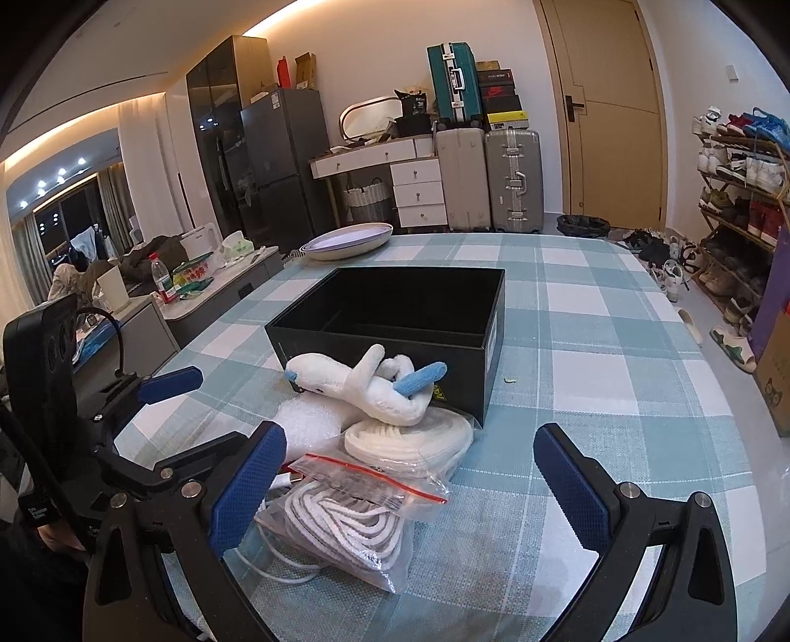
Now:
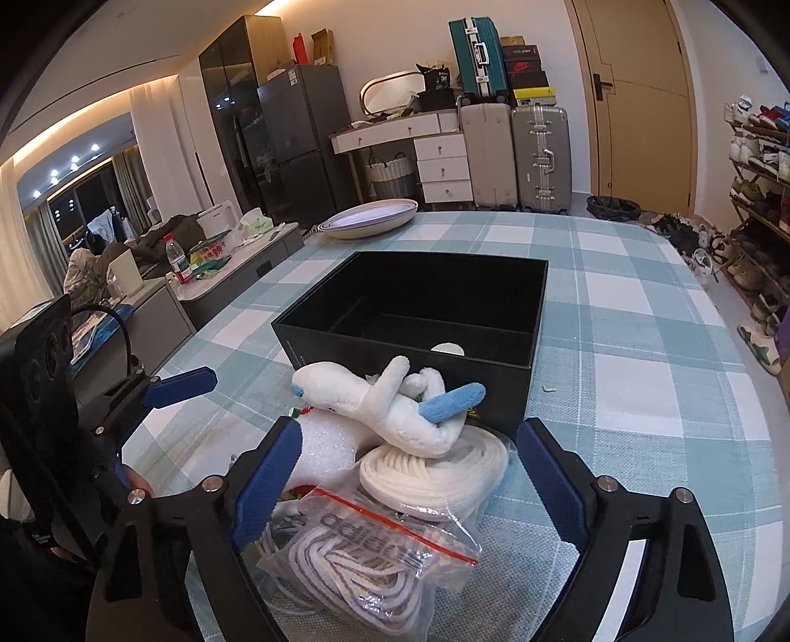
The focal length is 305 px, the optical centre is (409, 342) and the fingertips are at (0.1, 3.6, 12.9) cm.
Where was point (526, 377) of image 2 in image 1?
[480, 358]
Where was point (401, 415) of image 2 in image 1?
[379, 389]
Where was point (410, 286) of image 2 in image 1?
[385, 296]
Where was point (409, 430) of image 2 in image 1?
[385, 401]
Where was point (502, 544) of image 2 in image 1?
[475, 508]
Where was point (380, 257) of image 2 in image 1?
[360, 272]
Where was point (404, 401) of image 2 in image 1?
[380, 380]
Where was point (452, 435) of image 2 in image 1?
[421, 405]
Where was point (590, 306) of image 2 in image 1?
[550, 311]
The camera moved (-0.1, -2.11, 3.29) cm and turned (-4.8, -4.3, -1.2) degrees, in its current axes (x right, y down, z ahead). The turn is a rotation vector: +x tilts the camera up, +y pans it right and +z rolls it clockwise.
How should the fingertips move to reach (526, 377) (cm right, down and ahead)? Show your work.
Match in image 1: (480, 358)
Lens distortion: small
With the camera's turn undone = (480, 358) rotated by (4.8, 4.3, 1.2) degrees = (504, 334)
Shift in y = 334 − 377 = -43 px
Pixels from centre = 334 − 342 = -8 px
Depth = (focal length × move down − pixels from centre × move ahead) / shift = (305 × (-2.11) − (-8) × 3.29) / (-43) = (-643.55 − (-26.32)) / (-43) = -617.23 / (-43) = 14.4 cm
Right of the camera ≈ 5.8 cm
Down from the camera ≈ 1.7 cm
From the fingertips = (right, down, depth) − fingertips = (5.8, 1.7, 14.4) − (0.1, 3.6, 12.9) = (5.7, -1.9, 1.5) cm
Between the fingers? no
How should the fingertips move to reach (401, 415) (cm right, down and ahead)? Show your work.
Match in image 1: (379, 389)
Lens distortion: small
With the camera's turn undone = (379, 389) rotated by (4.8, 4.3, 1.2) degrees = (401, 363)
Shift in y = 363 − 415 = -52 px
Pixels from centre = 363 − 342 = 21 px
Depth = (focal length × move down − pixels from centre × move ahead) / shift = (305 × (-2.11) − 21 × 3.29) / (-52) = (-643.55 − 69.09) / (-52) = -712.64 / (-52) = 13.7 cm
Right of the camera = (x − centre x) × depth / focal length = (401 − 409) × 13.7 / 305 = -0.4 cm
Down from the camera = (y − centre y) × depth / focal length = (415 − 342) × 13.7 / 305 = 3.3 cm
From the fingertips = (right, down, depth) − fingertips = (-0.4, 3.3, 13.7) − (0.1, 3.6, 12.9) = (-0.5, -0.3, 0.8) cm
Between the fingers? maybe
